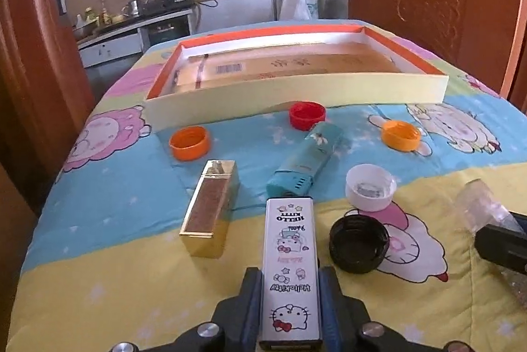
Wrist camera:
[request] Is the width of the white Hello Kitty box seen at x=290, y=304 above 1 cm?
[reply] Yes
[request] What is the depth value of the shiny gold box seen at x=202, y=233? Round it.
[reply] The depth is 13 cm.
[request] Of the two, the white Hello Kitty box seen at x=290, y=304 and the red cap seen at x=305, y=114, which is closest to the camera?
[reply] The white Hello Kitty box is nearer the lens.
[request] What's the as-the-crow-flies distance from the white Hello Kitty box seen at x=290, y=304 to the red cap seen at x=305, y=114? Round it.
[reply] My estimate is 17 cm.
